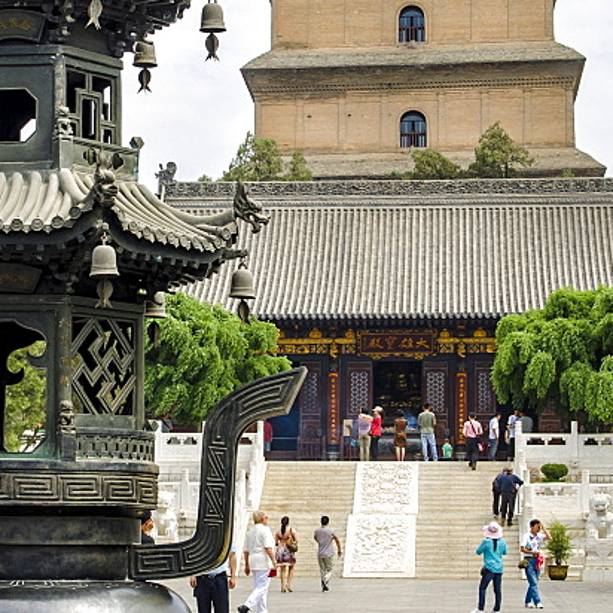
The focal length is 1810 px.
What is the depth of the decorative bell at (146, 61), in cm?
862.5
